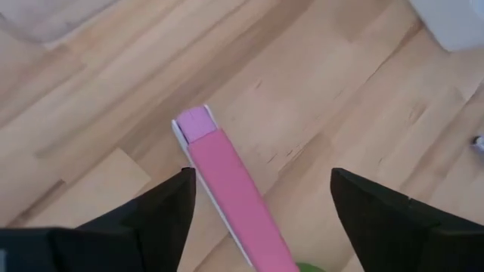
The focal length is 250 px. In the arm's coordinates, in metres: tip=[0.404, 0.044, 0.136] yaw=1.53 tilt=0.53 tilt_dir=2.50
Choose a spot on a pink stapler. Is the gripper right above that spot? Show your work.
Pink stapler: at (224, 177)
Spot straight below the gripper: (224, 172)
Gap right in the picture ≈ -0.001 m
Gap up in the picture ≈ -0.004 m
Picture right, in the arm's axes = (cos(yaw), sin(yaw)) = (cos(1.53), sin(1.53)) = (0.041, 0.999)
Picture up, in the arm's axes = (-sin(yaw), cos(yaw)) = (-0.999, 0.041)
Move = gap right · picture right + gap up · picture up = -0.001 · (0.041, 0.999) + (-0.004) · (-0.999, 0.041) = (0.004, -0.001) m
Goal = tip + move = (0.404, 0.044) + (0.004, -0.001) = (0.408, 0.043) m
Distance to move = √(0.004² + (-0.001)²) = 0.004 m
Lined up (within 0.02 m)? 0.004 < 0.02, so yes
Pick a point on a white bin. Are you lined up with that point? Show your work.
White bin: at (452, 17)
Spot straight below the gripper: (224, 172)
Gap right in the picture ≈ 0.292 m
Gap up in the picture ≈ 0.182 m
Picture right, in the arm's axes = (cos(yaw), sin(yaw)) = (cos(1.53), sin(1.53)) = (0.041, 0.999)
Picture up, in the arm's axes = (-sin(yaw), cos(yaw)) = (-0.999, 0.041)
Move = gap right · picture right + gap up · picture up = 0.292 · (0.041, 0.999) + 0.182 · (-0.999, 0.041) = (-0.170, 0.299) m
Goal = tip + move = (0.404, 0.044) + (-0.170, 0.299) = (0.234, 0.343) m
Distance to move = √((-0.170)² + 0.299²) = 0.344 m
Lined up (within 0.02 m)? 0.344 ≥ 0.02, so no
